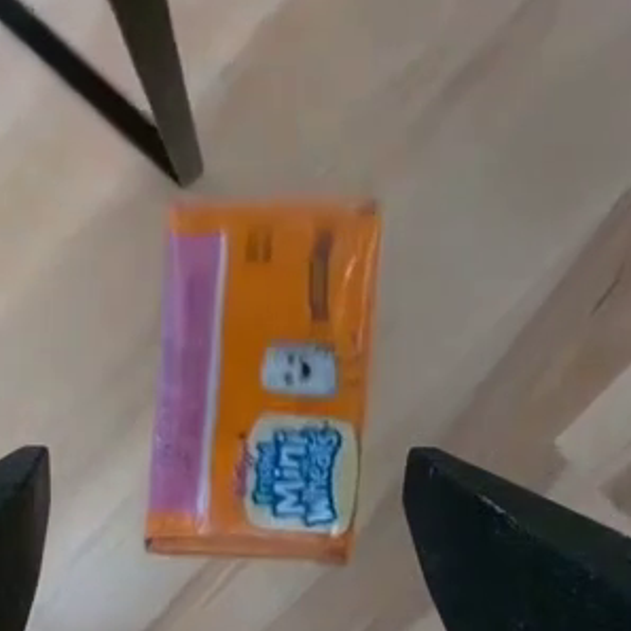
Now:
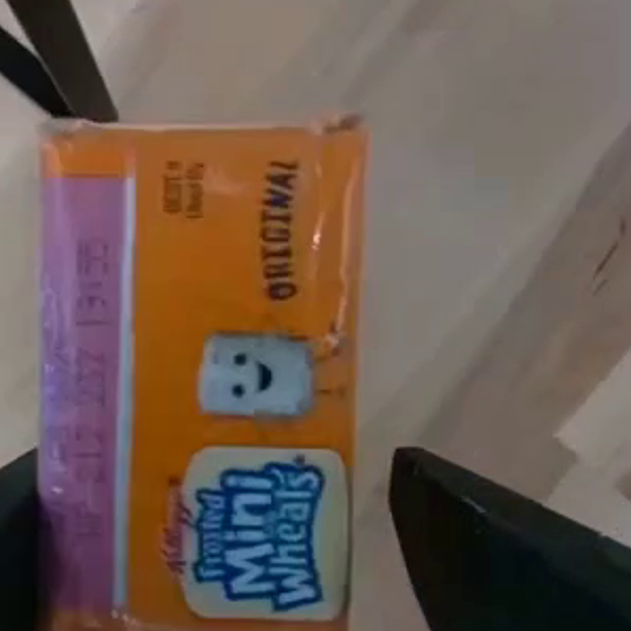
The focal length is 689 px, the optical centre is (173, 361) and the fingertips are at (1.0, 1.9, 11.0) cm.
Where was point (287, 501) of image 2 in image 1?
[316, 453]
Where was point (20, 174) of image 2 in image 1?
[120, 201]
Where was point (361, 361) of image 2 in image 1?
[372, 364]
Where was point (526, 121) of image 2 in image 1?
[539, 177]
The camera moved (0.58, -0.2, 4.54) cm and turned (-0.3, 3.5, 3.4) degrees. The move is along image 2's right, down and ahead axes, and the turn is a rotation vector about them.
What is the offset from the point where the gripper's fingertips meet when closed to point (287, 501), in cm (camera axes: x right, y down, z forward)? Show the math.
Same point in image 1: (316, 453)
Lens distortion: small
With the camera's turn undone = (316, 453) rotated by (0.3, -3.5, -3.4) degrees = (278, 441)
Disparity in y = 441 − 501 = -60 px
Pixels from centre = 441 − 361 = 80 px
Depth = (focal length × move down − pixels from centre × move ahead) / disparity = (689 × (-0.2) − 80 × 4.54) / (-60) = (-137.8 − 363.2) / (-60) = -501 / (-60) = 8.3 cm
Right of the camera = (x − centre x) × depth / focal length = (287 − 173) × 8.3 / 689 = 1.4 cm
Down from the camera = (y − centre y) × depth / focal length = (501 − 361) × 8.3 / 689 = 1.7 cm
From the fingertips = (right, down, depth) − fingertips = (1.4, 1.7, 8.3) − (1.0, 1.9, 11.0) = (0.4, -0.2, -2.7) cm
If I closed now, would that point be between the fingertips? maybe
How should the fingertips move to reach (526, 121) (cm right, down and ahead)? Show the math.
Same point in image 1: (539, 177)
Lens distortion: small
With the camera's turn undone = (539, 177) rotated by (0.3, -3.5, -3.4) degrees = (476, 159)
Disparity in x = 476 − 526 = -50 px
Pixels from centre = 476 − 173 = 303 px
Depth = (focal length × move right − pixels from centre × move ahead) / disparity = (689 × 0.58 − 303 × 4.54) / (-50) = (399.62 − 1375.62) / (-50) = -976 / (-50) = 19.5 cm
Right of the camera = (x − centre x) × depth / focal length = (526 − 173) × 19.5 / 689 = 10.0 cm
Down from the camera = (y − centre y) × depth / focal length = (121 − 361) × 19.5 / 689 = -6.8 cm
From the fingertips = (right, down, depth) − fingertips = (10.0, -6.8, 19.5) − (1.0, 1.9, 11.0) = (9.0, -8.7, 8.5) cm
If I closed now, would that point be between the fingertips? no
